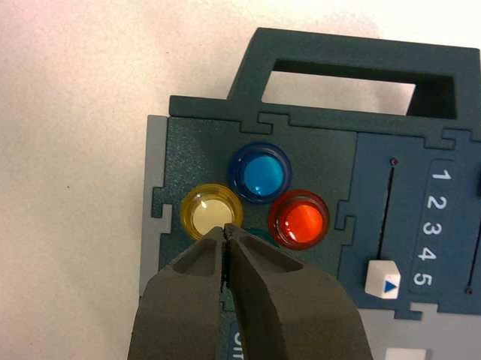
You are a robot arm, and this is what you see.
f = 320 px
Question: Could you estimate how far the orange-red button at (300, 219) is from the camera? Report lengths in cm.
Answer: 16.3 cm

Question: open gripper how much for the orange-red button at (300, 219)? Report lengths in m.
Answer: 0.031 m

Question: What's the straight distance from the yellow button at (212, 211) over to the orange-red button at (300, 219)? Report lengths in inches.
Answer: 1.8 in

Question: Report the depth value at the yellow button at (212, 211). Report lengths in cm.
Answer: 16.2 cm

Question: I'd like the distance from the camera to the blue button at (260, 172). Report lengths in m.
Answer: 0.160 m

